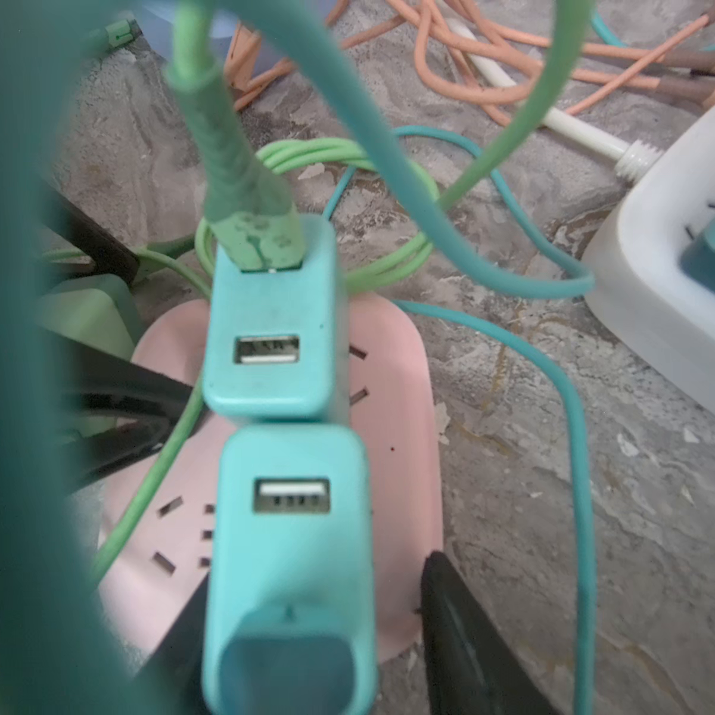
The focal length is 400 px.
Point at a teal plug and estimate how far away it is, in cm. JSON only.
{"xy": [289, 627], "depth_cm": 5.8}
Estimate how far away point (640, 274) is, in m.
0.117
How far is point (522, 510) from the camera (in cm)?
12.8
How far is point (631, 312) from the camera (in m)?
0.126
